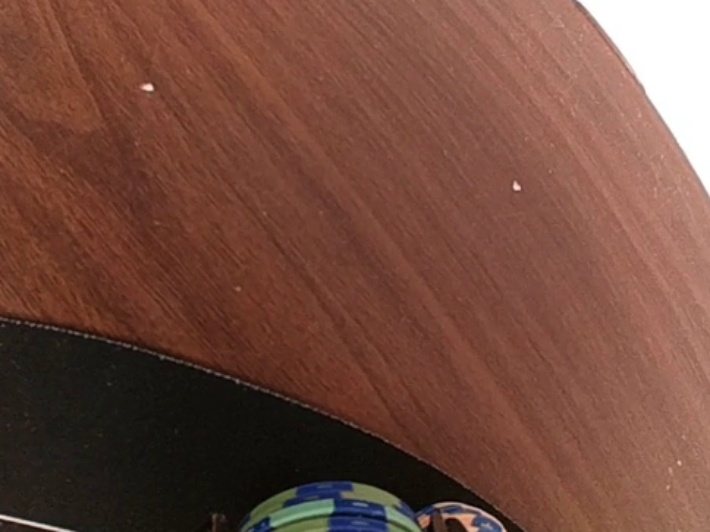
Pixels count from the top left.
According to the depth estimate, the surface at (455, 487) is 0.128m from the camera.
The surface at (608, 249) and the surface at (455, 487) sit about 0.112m from each other.
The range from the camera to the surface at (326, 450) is 0.117m.
